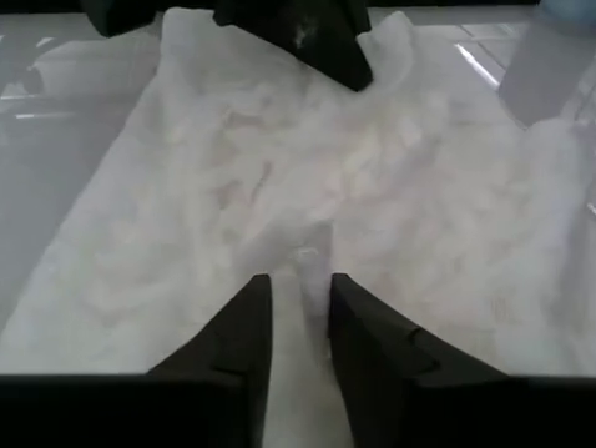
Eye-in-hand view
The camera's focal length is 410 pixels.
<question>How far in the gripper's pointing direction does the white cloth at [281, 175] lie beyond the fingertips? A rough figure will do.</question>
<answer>3in</answer>
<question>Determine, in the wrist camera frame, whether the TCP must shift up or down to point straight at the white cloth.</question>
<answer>up</answer>
